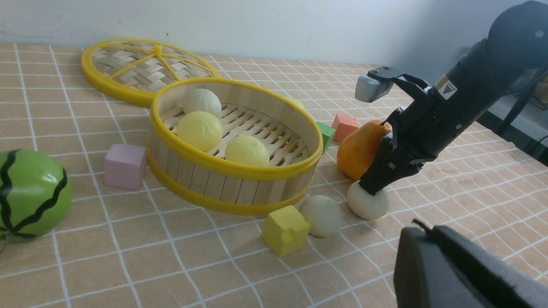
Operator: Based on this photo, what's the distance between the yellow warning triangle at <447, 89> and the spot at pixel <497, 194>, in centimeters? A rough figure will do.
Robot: 36 cm
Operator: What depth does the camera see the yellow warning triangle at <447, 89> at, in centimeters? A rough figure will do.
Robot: 39 cm
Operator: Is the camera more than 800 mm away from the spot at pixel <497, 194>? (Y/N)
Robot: N
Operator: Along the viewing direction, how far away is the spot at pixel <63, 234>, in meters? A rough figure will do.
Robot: 0.35 m
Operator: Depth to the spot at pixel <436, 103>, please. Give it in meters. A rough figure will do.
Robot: 0.40 m
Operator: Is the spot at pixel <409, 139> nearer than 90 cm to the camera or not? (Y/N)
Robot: Y
